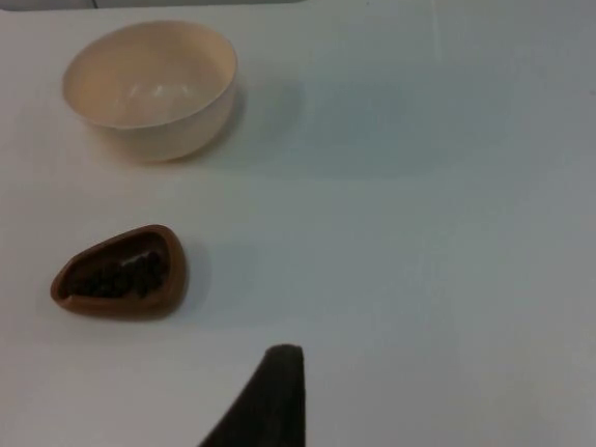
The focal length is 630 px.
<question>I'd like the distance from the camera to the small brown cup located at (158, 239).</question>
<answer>48.1 cm.</answer>
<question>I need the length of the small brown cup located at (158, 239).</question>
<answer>9.2 cm.</answer>
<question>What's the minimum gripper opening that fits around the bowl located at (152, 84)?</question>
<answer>14.1 cm.</answer>
